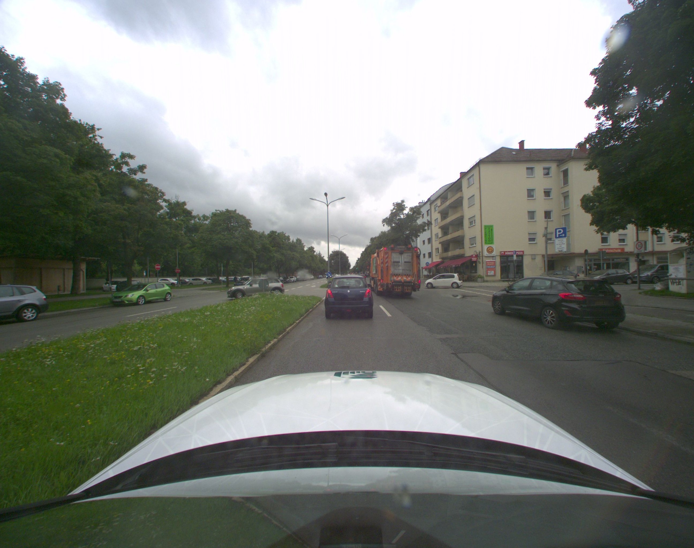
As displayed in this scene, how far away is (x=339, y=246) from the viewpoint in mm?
60349

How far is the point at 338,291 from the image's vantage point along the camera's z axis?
8.73m

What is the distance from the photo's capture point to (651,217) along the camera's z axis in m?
12.8

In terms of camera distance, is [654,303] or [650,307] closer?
[650,307]

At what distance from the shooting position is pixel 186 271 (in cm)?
7301

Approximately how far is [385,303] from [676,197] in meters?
13.6

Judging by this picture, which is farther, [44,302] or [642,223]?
[642,223]

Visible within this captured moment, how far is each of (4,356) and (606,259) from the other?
44.5 metres

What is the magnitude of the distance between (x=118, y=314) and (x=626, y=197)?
920 inches

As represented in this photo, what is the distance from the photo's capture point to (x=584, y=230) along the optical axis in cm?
3044

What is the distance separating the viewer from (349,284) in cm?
919

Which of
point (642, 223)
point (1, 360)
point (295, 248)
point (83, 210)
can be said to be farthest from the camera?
point (295, 248)

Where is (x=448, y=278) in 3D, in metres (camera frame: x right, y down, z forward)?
(9.36, 0.60, 25.12)

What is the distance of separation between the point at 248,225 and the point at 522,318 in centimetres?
3603

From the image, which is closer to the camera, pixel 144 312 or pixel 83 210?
pixel 144 312

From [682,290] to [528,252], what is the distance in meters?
21.9

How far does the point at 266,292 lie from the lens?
58.6ft

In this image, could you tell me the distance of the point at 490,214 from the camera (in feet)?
105

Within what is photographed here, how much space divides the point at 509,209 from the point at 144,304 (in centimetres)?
3772

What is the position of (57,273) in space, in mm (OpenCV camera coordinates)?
(-29599, 53, 26162)

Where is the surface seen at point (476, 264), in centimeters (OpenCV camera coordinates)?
(1655, -102, 3443)

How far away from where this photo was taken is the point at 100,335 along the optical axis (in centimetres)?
581

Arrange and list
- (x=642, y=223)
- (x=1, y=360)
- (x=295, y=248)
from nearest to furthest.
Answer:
(x=1, y=360) < (x=642, y=223) < (x=295, y=248)
